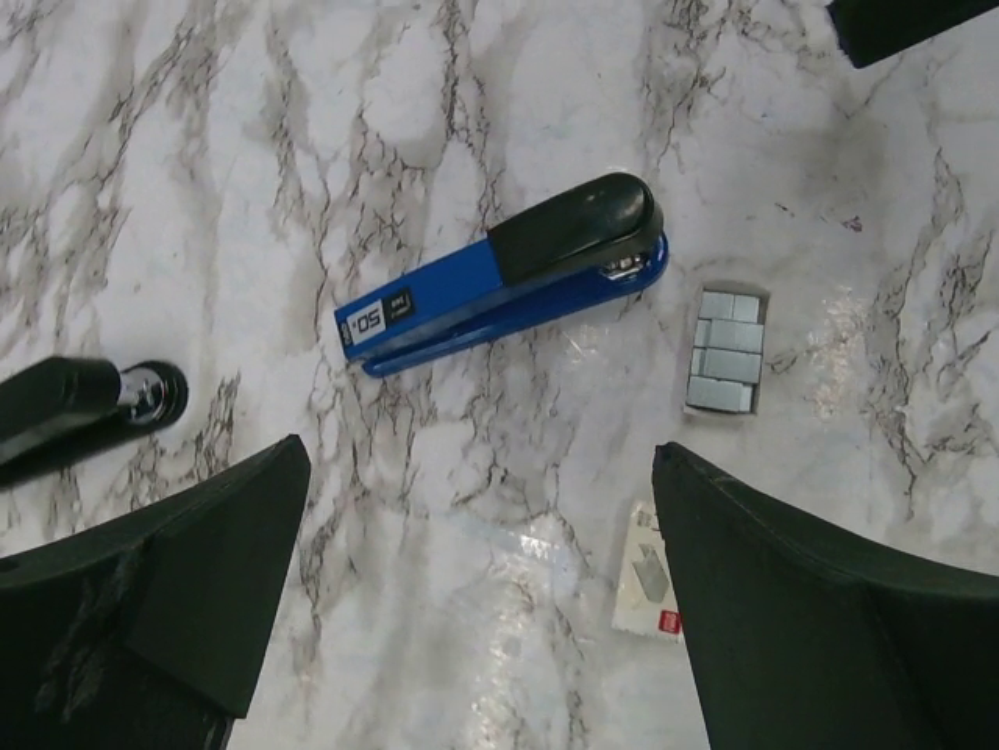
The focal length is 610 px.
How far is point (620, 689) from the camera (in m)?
0.262
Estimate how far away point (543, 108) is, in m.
0.300
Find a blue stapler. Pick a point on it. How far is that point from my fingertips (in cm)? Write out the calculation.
Where the fingertips would meet: at (477, 459), depth ≈ 14.9 cm
Blue stapler: at (587, 249), depth ≈ 22.8 cm
Forward = object depth - fingertip depth = 22.8 - 14.9 = 7.9 cm
Right of the fingertips ≈ 3.8 cm
Down from the fingertips ≈ -6.8 cm
Distance = sqrt(forward^2 + right^2 + down^2) = sqrt(7.9^2 + 3.8^2 + (-6.8)^2) = 11.1 cm
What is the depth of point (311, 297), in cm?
31.1
